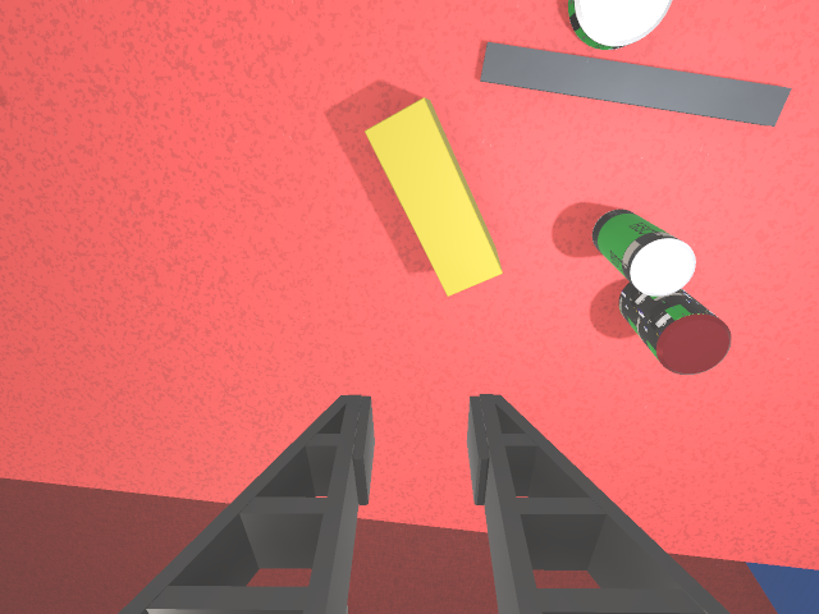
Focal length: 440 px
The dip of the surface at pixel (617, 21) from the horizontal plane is 0 deg.
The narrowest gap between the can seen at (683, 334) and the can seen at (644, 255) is 35 mm.
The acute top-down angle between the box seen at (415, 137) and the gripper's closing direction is 64 deg.
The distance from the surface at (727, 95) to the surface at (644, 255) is 199 mm.
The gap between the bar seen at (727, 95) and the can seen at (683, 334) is 167 mm.
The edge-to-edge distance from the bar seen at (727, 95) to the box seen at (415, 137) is 53 mm.
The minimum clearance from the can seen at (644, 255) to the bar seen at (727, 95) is 102 mm.
